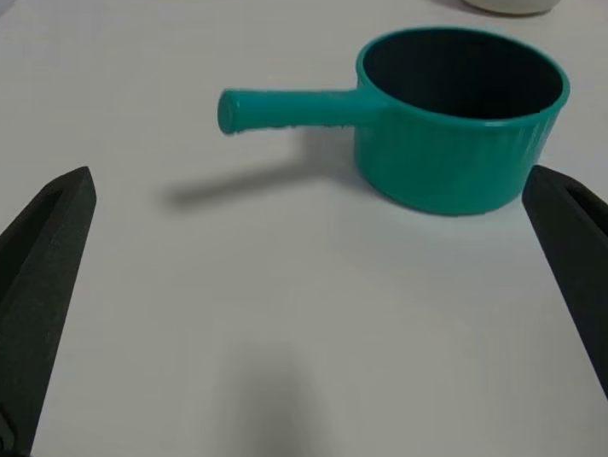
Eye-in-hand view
> Relative to the camera, is the spot at x=261, y=380 nearer than the spot at x=111, y=233?
Yep
> How far back from the lens is the spot at x=304, y=136?
Around 365 mm.
> Which of the spot at x=414, y=158 and the spot at x=576, y=368 is at the front, depth-wise?
Closer: the spot at x=576, y=368
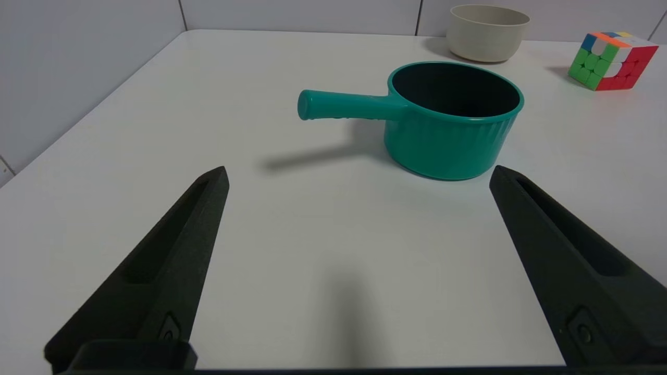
> Relative to the camera, is the spot at x=539, y=22 nearer than the spot at x=465, y=247?
Nope
> How far back from the lens is the spot at x=81, y=234?
Around 242 mm.
> Which of the spot at x=317, y=190 and the spot at x=518, y=143 is at the front, depth-wise?
Closer: the spot at x=317, y=190
